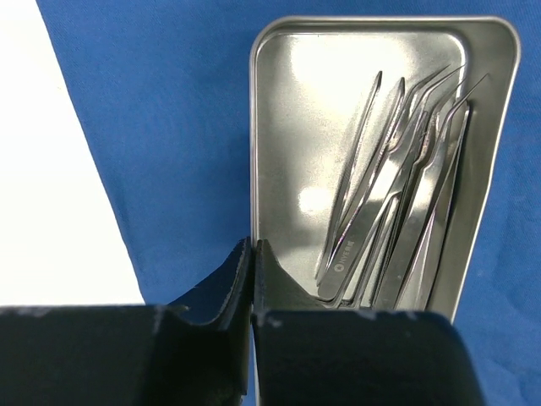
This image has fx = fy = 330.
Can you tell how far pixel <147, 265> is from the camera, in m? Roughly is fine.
approximately 0.18 m
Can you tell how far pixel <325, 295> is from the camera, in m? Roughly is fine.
approximately 0.17 m
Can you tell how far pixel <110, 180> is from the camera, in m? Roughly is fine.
approximately 0.16 m
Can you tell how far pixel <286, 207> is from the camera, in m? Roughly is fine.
approximately 0.16 m
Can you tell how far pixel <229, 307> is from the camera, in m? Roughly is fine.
approximately 0.07 m
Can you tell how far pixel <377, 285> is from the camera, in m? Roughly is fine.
approximately 0.17 m
